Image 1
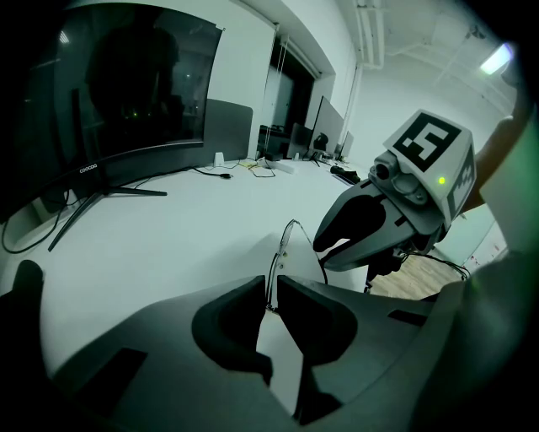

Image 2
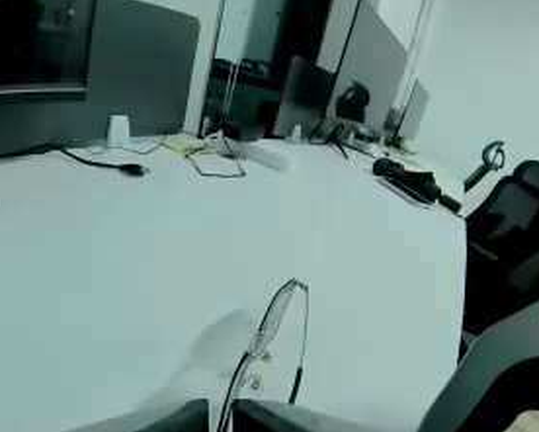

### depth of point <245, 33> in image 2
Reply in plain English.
Relative to the camera, point <245, 33> in image 2 sits at a depth of 1285 mm.

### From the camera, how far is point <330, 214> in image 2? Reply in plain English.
Along the camera's viewing axis, point <330, 214> in image 2 is 492 mm out.

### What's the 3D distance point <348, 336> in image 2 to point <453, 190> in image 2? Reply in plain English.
Measured point to point, point <348, 336> in image 2 and point <453, 190> in image 2 are 1327 mm apart.

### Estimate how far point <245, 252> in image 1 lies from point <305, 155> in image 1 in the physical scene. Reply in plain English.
The estimated distance from point <245, 252> in image 1 to point <305, 155> in image 1 is 1045 mm.

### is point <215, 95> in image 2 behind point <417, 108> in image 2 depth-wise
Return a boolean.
false

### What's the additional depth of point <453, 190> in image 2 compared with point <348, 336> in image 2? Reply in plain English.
Subtracting the depth of point <348, 336> in image 2 from that of point <453, 190> in image 2 gives 1053 mm.

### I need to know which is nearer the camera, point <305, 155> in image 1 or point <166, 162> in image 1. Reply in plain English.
Of point <305, 155> in image 1 and point <166, 162> in image 1, the one in front from the camera's view is point <166, 162> in image 1.

